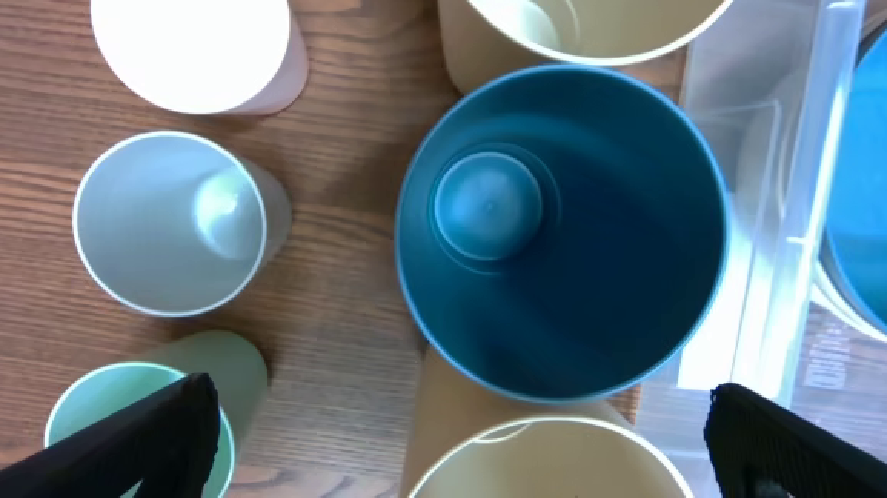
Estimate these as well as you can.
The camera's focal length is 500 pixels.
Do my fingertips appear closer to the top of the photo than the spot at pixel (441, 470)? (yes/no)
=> yes
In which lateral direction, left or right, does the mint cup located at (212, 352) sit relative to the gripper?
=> left
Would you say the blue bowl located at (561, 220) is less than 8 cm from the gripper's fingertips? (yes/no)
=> no
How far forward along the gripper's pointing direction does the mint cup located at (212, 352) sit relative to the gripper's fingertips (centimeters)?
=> 12.1
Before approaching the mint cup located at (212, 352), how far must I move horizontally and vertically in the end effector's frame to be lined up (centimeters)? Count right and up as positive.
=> [-12.5, -9.4]
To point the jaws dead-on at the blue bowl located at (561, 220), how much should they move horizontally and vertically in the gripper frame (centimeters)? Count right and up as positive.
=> [5.2, -4.4]
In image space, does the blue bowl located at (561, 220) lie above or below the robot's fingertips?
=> above
